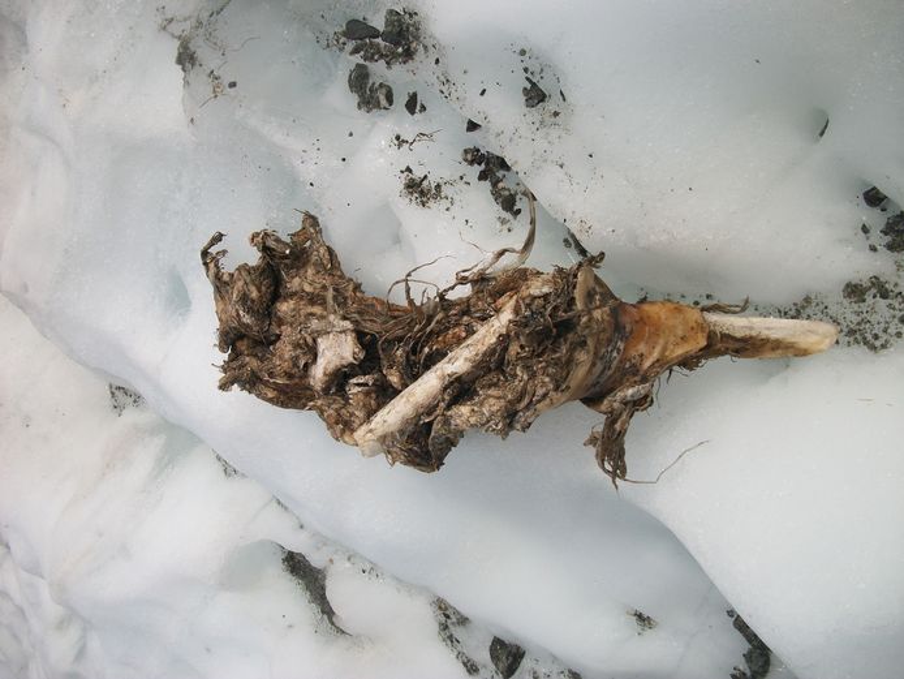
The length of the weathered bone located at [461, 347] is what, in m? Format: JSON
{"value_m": 0.410}
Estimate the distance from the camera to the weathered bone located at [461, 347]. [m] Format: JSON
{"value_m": 0.736}
